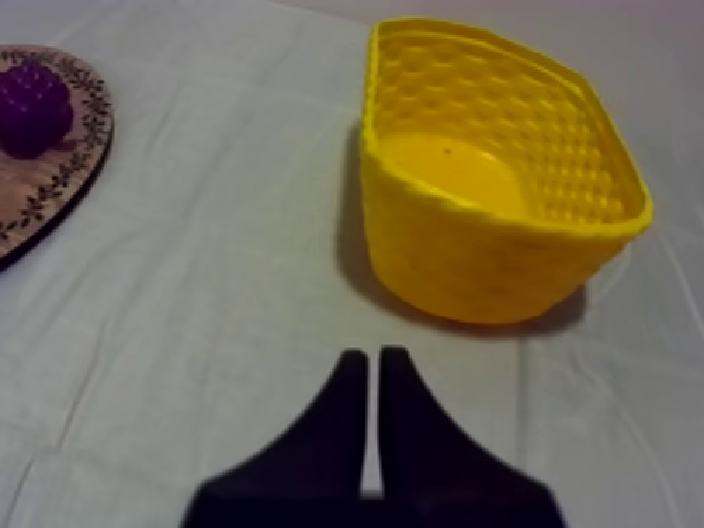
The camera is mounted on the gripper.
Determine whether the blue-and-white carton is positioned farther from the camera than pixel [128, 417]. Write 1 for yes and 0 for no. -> The camera can't see the blue-and-white carton from here.
Depth to pixel [6, 294], please. -> approx. 28.0 cm
Distance of pixel [314, 268] from the lens? -> approx. 34.2 cm
How far away does the grapes sit from the point where this was shot? -> approx. 32.4 cm
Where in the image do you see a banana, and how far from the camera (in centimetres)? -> The camera can't see the banana from here.
